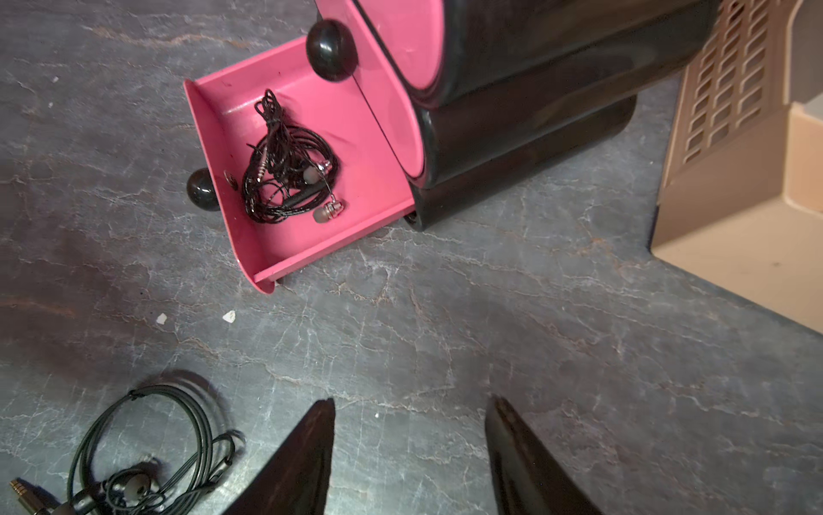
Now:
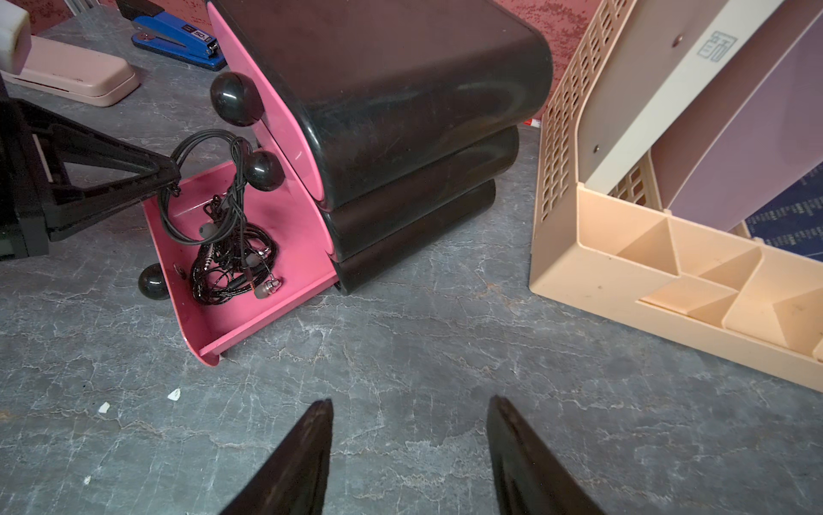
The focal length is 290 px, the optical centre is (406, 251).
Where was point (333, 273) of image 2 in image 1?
[410, 202]
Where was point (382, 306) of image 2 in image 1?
[459, 249]
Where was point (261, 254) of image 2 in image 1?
[321, 169]
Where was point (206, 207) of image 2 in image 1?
[257, 105]
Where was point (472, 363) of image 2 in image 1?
[565, 333]
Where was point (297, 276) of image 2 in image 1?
[362, 200]
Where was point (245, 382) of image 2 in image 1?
[302, 314]
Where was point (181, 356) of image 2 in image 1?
[234, 276]
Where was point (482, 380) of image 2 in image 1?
[576, 354]
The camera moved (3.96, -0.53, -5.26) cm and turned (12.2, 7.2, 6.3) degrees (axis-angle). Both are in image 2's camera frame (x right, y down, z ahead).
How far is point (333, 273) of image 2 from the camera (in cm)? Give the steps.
Match in image 1: (410, 202)
Lens distortion: small
Without the rotation = (410, 202) rotated by (-12.2, -7.2, -6.3) degrees = (372, 266)
Disparity in x = 372 - 333 = 39 px
Pixels from centre = 372 - 406 = -34 px
Depth = (focal length · move right - pixels from centre · move ahead) / disparity = (290 · 3.96 - (-34) · (-5.26)) / 39 = (1148.4 - 178.84) / 39 = 969.56 / 39 = 24.9 cm
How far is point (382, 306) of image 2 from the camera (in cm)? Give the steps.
Match in image 1: (459, 249)
Lens distortion: small
Without the rotation = (459, 249) rotated by (-12.2, -7.2, -6.3) degrees = (425, 307)
Disparity in x = 425 - 382 = 43 px
Pixels from centre = 425 - 406 = 19 px
Depth = (focal length · move right - pixels from centre · move ahead) / disparity = (290 · 3.96 - 19 · (-5.26)) / 43 = (1148.4 - (-99.94)) / 43 = 1248.34 / 43 = 29.0 cm
